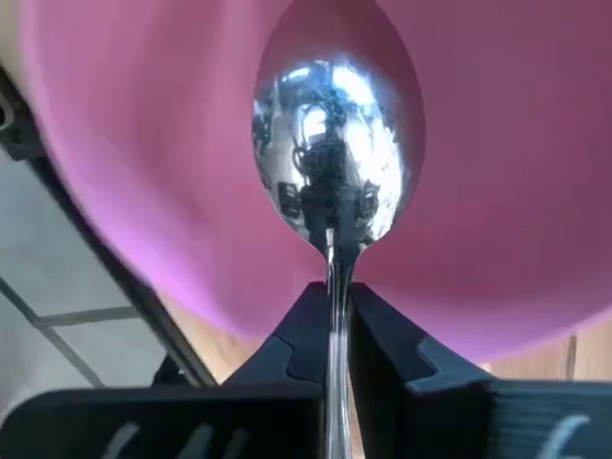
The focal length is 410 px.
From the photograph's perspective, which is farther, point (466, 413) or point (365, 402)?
point (365, 402)

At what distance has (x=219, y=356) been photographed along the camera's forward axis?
0.285 meters

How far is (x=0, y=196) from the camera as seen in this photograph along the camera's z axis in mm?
1495

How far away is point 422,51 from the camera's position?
147 millimetres

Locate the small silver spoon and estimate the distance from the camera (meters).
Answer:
[330,151], 0.102 meters

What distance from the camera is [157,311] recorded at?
26.7 cm

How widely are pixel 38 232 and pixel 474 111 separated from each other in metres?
1.799

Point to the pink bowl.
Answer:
(548,191)

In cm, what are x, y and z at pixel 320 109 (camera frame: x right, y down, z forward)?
(0.4, -2.9, 10.1)

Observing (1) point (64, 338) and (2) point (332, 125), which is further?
(1) point (64, 338)

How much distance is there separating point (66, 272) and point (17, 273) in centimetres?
26.1

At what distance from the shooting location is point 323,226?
106 mm

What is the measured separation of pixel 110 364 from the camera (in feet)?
6.814

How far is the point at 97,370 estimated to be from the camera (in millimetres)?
2141

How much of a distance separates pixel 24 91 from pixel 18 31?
0.026m

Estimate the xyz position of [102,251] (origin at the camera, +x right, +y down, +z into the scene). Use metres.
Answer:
(-0.117, 0.013, 0.237)

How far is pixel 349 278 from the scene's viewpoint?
106mm

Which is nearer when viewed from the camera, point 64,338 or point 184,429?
point 184,429
